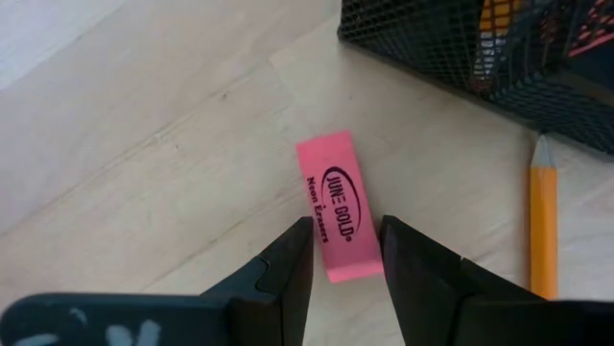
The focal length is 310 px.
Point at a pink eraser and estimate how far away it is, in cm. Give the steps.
Position in the image: (330, 192)
Opposite edges: (322, 136), (357, 278)
Size in the image = sqrt((357 - 322)^2 + (278 - 136)^2) = 146 px
Actual size: about 5.0 cm
Depth = focal length * actual size / size in the image = 310 * 5.0 / 146 = 10.6 cm
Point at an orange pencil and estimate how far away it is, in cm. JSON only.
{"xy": [543, 226], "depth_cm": 10.5}
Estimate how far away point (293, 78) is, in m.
0.11
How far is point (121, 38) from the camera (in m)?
0.12
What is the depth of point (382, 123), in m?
0.11
